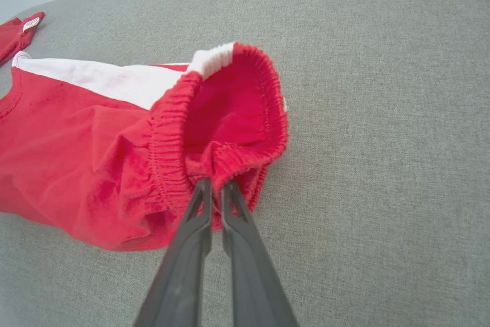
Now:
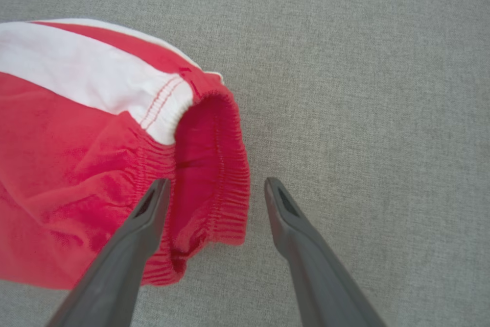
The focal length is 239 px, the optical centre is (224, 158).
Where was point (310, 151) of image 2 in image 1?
[374, 165]
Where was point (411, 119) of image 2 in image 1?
[471, 132]
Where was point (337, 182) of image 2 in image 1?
[404, 193]
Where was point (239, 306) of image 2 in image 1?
[318, 313]
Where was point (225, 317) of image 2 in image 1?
[305, 324]
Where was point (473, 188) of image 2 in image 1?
out of view
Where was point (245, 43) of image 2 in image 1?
[303, 81]
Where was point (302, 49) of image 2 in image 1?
[356, 81]
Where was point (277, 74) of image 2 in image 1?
[335, 102]
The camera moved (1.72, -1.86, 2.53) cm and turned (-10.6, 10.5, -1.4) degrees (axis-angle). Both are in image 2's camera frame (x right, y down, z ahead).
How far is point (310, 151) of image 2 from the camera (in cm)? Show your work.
In image 1: (374, 165)
Lens distortion: small
With the camera's turn undone = (374, 165) rotated by (10.6, -10.5, 1.4) degrees = (320, 125)
Disparity in y = 125 - 151 = -26 px
Pixels from centre = 125 - 158 = -33 px
Depth = (focal length × move down - pixels from centre × move ahead) / disparity = (239 × (-1.86) - (-33) × 2.53) / (-26) = (-444.54 - (-83.49)) / (-26) = -361.05 / (-26) = 13.9 cm
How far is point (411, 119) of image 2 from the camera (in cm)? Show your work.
In image 1: (471, 132)
Lens distortion: too large to triangulate
Depth by eye ≈ 14.1 cm
